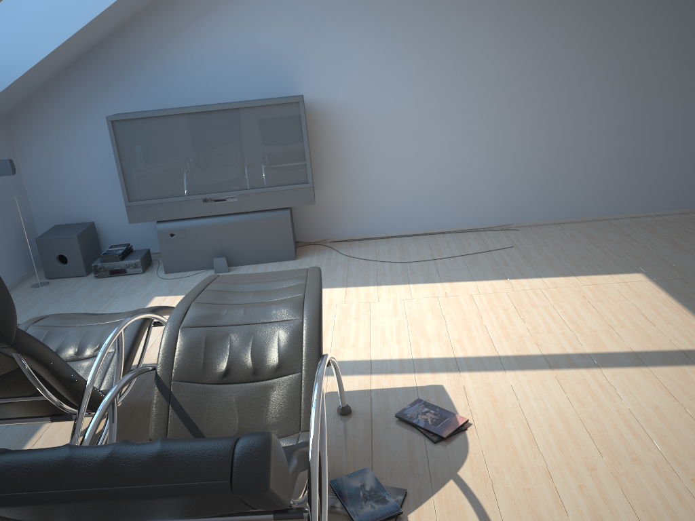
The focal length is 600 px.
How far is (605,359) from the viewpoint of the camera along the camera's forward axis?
337 cm

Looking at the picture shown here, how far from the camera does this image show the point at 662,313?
12.6ft

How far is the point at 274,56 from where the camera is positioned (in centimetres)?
545

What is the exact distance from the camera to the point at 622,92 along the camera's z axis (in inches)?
215

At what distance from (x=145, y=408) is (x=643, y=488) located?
2.49 meters

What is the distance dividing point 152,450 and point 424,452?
5.49 ft

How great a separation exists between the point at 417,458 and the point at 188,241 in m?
3.44

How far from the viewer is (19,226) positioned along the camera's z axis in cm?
577

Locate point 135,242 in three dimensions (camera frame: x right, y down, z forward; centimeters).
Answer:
(-214, -18, 607)

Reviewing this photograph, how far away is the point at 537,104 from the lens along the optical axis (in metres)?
5.51

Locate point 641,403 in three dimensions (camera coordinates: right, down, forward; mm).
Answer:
(1442, 700, 2950)

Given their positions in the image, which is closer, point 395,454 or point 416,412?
point 395,454

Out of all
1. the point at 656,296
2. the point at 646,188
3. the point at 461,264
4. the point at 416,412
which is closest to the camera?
the point at 416,412

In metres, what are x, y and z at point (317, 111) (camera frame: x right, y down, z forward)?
(-0.27, -1.38, 5.59)

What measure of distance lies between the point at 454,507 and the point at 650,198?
14.6ft

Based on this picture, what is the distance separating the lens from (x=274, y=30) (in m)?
5.37

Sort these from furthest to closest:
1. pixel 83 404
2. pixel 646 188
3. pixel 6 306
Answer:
pixel 646 188 > pixel 83 404 > pixel 6 306

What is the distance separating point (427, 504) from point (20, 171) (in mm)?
5237

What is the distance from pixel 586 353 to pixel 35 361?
9.25 feet

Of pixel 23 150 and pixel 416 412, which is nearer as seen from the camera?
pixel 416 412

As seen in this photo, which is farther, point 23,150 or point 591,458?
point 23,150

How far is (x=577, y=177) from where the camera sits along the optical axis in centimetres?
572

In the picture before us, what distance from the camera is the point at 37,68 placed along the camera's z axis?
197 inches
